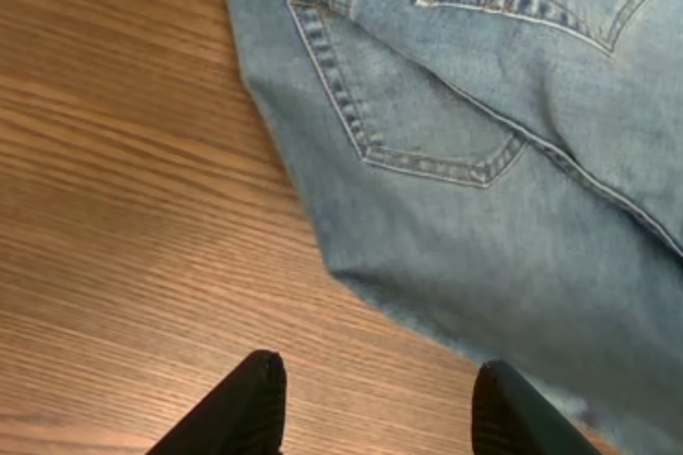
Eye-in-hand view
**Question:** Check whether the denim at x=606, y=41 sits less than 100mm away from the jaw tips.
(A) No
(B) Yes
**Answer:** (A)

